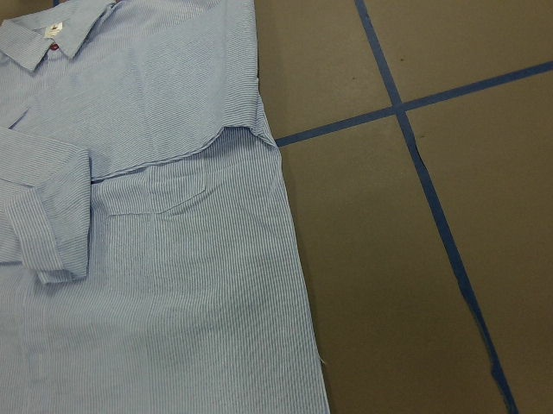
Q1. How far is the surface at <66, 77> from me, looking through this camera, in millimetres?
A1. 518

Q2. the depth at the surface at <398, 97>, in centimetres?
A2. 41.4

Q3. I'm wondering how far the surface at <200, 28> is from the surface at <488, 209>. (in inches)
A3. 15.5

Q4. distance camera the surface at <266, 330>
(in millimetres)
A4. 358

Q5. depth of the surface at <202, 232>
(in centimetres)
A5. 40.3

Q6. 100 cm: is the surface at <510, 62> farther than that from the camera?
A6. No.

